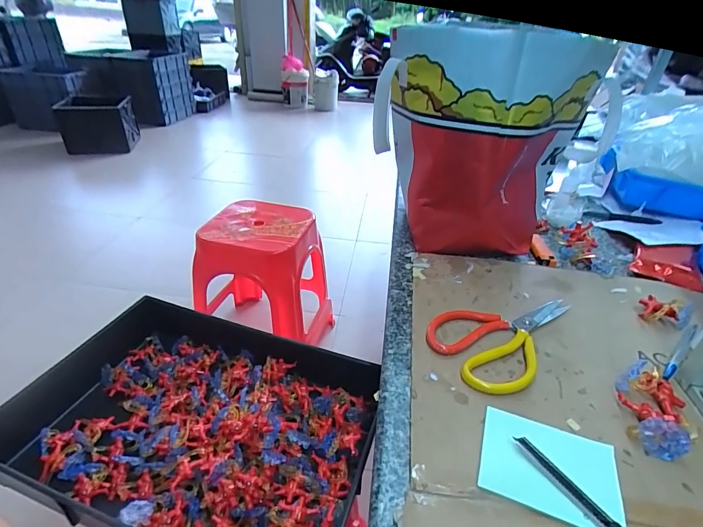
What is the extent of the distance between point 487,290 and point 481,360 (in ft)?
0.436

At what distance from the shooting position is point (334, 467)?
52.1cm

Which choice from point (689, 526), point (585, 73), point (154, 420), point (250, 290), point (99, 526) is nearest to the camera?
point (689, 526)

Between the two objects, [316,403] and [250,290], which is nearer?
[316,403]

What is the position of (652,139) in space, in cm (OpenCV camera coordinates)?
(53.2, -22.0, 68.4)

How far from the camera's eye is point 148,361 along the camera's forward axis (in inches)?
26.84

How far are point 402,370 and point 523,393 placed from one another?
0.376 feet

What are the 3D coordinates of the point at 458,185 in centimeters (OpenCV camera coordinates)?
(14.3, -10.5, 51.8)

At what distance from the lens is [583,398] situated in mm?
369

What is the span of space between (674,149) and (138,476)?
3.172 feet

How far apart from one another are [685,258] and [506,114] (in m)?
0.400

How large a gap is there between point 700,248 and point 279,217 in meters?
1.003

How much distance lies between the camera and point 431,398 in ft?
1.180

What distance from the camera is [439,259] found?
1.826 feet

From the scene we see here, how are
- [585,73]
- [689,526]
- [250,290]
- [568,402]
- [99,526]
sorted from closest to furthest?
1. [689,526]
2. [568,402]
3. [99,526]
4. [585,73]
5. [250,290]

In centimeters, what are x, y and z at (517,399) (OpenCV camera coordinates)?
(15.3, 12.6, 35.8)

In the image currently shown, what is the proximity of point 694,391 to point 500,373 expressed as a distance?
184 mm

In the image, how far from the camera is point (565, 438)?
0.325m

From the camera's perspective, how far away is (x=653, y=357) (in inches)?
16.61

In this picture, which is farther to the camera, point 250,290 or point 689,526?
point 250,290

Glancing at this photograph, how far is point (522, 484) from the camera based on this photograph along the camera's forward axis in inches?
11.36

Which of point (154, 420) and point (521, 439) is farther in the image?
point (154, 420)

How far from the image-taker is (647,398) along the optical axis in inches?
14.28
